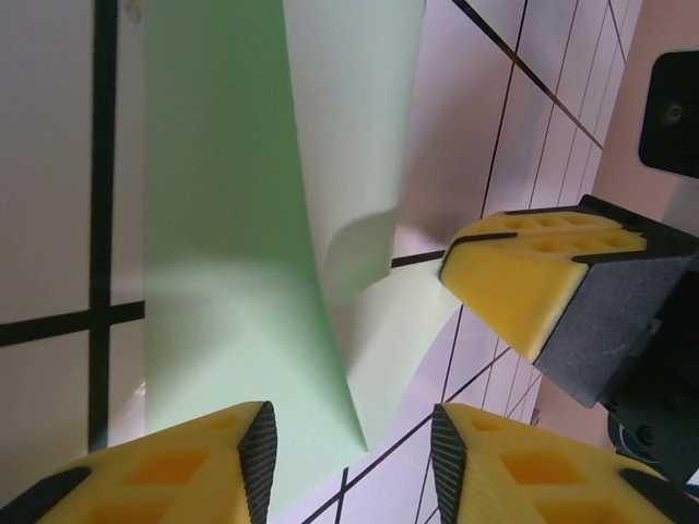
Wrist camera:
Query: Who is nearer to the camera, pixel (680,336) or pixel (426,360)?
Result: Pixel (680,336)
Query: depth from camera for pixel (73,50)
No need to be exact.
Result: 7 cm
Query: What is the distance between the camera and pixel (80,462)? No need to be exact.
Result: 7 cm
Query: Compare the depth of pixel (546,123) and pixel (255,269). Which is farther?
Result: Pixel (546,123)
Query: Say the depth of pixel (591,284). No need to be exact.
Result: 12 cm
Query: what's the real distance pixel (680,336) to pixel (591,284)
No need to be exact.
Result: 4 cm
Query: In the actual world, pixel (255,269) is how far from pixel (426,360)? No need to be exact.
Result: 14 cm
